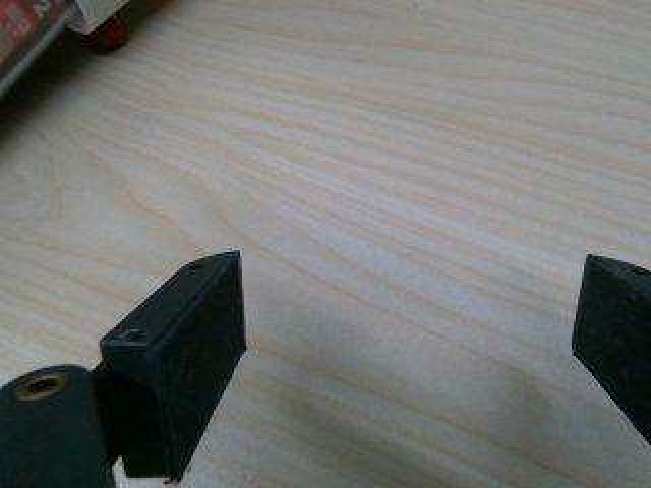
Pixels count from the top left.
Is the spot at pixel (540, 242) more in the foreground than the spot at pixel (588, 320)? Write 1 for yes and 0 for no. 0
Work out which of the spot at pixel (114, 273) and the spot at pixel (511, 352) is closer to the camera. spot at pixel (511, 352)
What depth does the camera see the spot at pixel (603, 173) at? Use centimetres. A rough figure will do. 14
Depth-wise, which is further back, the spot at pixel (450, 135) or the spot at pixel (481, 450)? spot at pixel (450, 135)
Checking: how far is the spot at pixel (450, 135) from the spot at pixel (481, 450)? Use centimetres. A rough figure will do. 10
